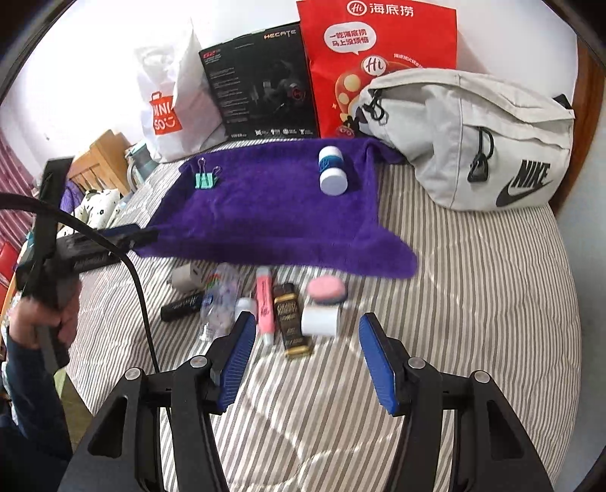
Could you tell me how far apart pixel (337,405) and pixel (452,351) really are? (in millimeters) 120mm
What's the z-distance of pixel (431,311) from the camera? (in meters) 0.206m
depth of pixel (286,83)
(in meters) 0.322m
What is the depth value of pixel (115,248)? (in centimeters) 15.8cm
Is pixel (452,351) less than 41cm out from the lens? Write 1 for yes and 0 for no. 1
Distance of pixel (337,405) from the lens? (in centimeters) 17.5cm
